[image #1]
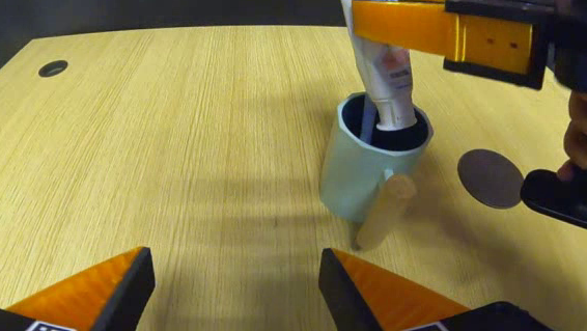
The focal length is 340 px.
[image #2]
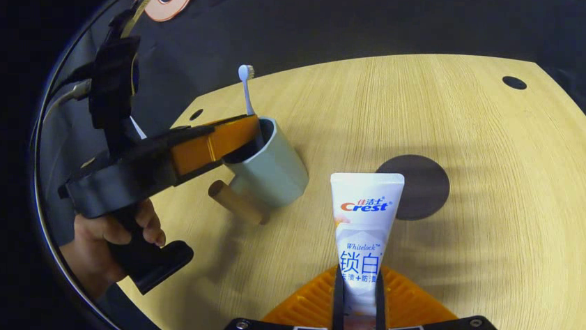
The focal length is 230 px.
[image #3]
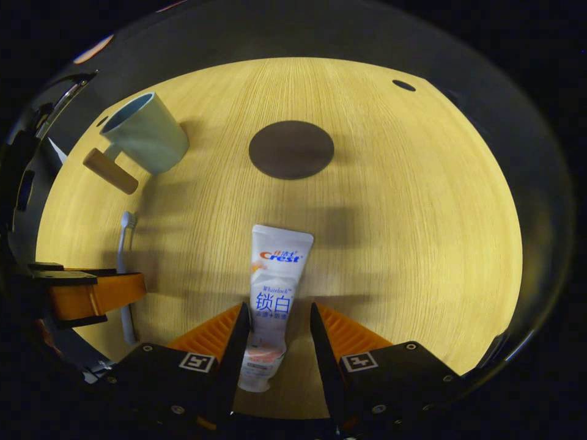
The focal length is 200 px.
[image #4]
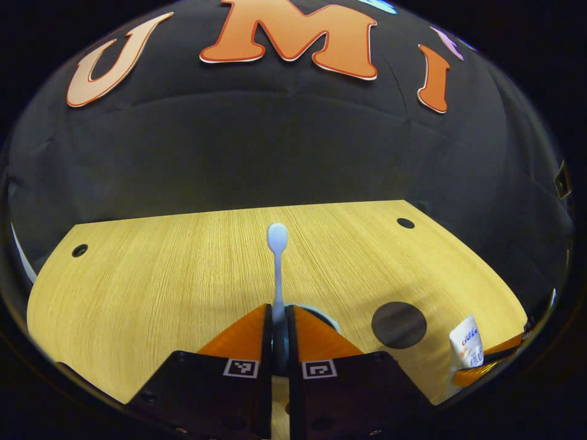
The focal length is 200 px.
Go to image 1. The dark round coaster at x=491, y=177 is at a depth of 0.350 m.
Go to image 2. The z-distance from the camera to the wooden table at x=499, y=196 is 0.169 m.
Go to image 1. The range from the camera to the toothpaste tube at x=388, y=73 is 0.199 m.
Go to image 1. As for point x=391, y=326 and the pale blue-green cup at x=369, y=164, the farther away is the pale blue-green cup at x=369, y=164.
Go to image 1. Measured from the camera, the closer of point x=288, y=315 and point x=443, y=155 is point x=288, y=315.
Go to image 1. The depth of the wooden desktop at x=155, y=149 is 0.332 m.
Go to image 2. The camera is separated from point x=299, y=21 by 0.476 m.
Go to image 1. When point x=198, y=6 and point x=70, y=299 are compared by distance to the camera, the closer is point x=70, y=299.
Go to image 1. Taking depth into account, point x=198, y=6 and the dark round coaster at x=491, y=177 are 0.549 m apart.
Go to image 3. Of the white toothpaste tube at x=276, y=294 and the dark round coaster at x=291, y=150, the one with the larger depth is the dark round coaster.
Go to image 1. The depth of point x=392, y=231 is 0.289 m.
